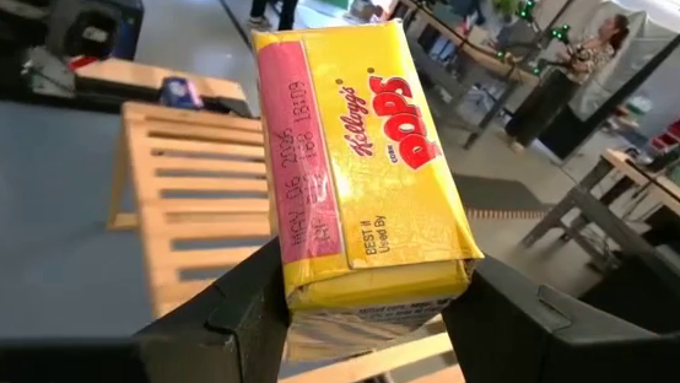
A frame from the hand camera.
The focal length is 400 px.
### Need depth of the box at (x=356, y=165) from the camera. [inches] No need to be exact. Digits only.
3

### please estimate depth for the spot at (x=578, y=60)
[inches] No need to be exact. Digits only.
131

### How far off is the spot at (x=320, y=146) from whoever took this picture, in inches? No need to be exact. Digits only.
3

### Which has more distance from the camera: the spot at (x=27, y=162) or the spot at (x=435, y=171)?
spot at (x=27, y=162)

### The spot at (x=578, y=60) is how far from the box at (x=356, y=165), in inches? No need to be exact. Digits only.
156

